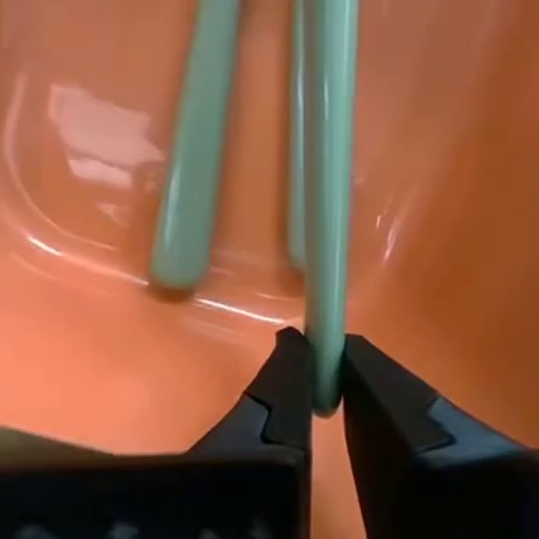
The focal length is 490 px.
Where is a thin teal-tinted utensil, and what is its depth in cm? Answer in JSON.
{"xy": [186, 211], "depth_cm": 17.7}
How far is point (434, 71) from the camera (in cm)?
17.0
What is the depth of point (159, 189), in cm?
17.7
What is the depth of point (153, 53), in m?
0.164
